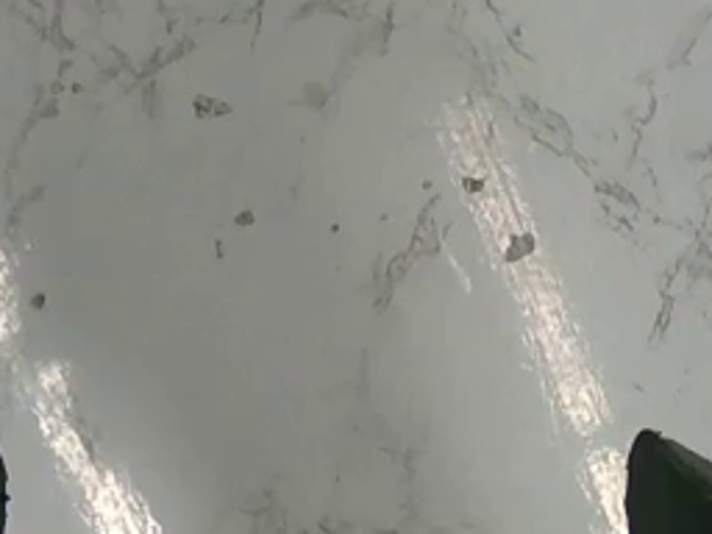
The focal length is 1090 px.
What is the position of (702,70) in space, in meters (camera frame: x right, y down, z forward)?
(0.109, -0.061, 0.350)

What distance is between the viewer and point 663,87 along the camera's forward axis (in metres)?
0.348

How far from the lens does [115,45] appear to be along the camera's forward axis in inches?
12.31

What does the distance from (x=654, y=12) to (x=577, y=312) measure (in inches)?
3.79

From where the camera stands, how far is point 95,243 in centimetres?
31.6

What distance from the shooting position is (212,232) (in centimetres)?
32.3

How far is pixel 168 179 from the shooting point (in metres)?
0.319

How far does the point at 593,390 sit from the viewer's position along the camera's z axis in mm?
352

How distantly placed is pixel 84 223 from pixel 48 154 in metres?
0.022

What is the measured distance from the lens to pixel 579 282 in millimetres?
348

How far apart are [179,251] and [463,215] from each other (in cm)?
8.7

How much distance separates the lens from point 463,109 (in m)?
0.335

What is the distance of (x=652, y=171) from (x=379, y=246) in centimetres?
9.1

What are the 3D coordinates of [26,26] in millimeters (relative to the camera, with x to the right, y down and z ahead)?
(-93, -67, 307)

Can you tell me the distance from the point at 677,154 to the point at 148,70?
16.6 centimetres

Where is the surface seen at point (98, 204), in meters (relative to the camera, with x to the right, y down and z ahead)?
(-0.075, -0.018, 0.315)

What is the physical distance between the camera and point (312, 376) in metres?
0.333

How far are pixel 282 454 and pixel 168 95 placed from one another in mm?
113
